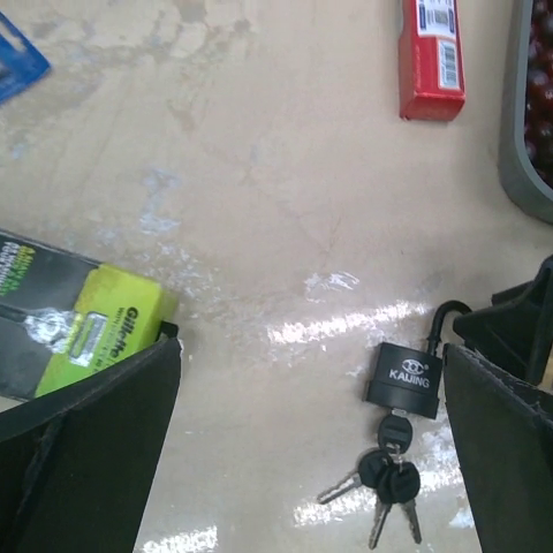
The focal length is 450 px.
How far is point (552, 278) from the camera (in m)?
0.252
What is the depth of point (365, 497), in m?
0.344
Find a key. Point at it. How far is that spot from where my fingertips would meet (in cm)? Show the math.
Where the fingertips would meet: at (309, 354), depth ≈ 14.8 cm
Key: at (394, 429), depth ≈ 34.1 cm
Forward = object depth − fingertip depth = 34.1 − 14.8 = 19.3 cm
Right of the fingertips ≈ 5.4 cm
Down from the fingertips ≈ 8.9 cm
Total distance = √(forward² + right² + down²) = √(19.3² + 5.4² + 8.9²) = 21.9 cm
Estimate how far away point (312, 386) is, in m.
0.355
